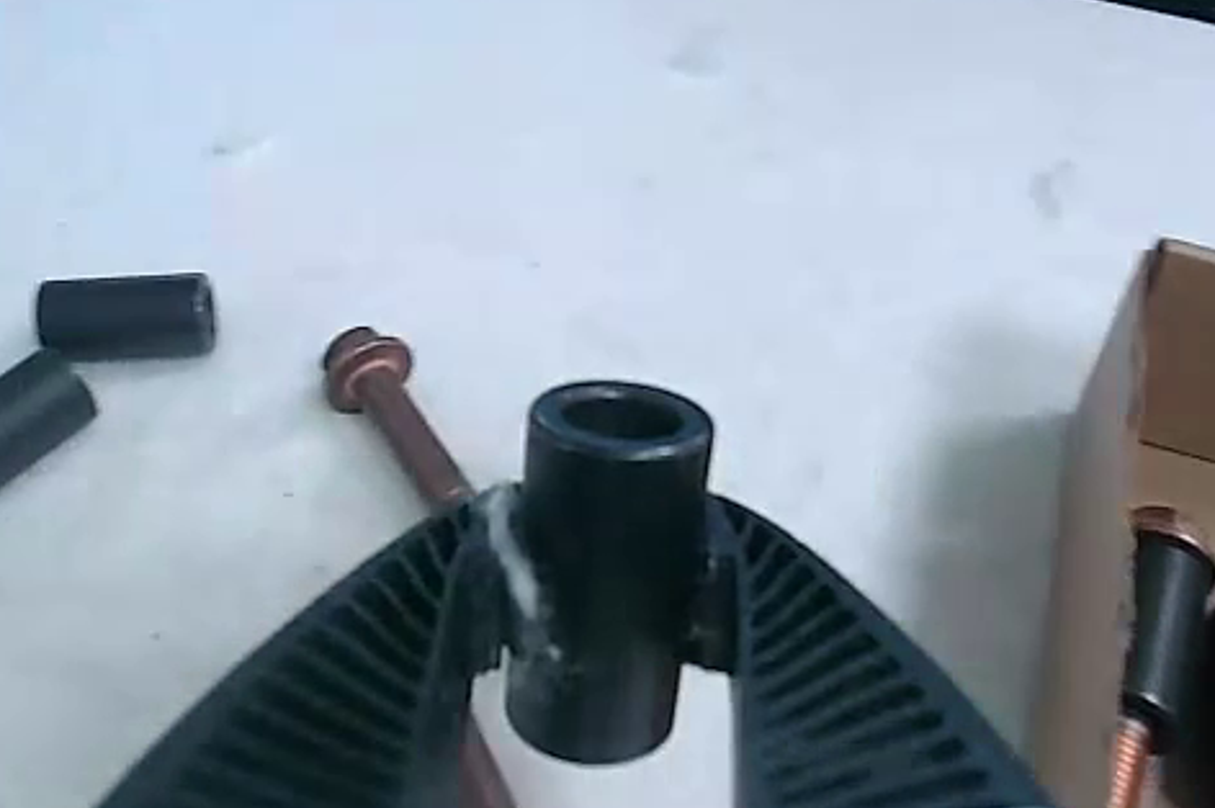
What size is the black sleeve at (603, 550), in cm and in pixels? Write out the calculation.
True size ≈ 4.2 cm
Edge pixels: (596, 765), (610, 382)
Size in pixels = √((610 − 596)² + (765 − 382)²) = 383 px
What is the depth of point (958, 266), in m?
0.30
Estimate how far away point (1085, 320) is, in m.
0.29
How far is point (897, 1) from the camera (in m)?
0.40
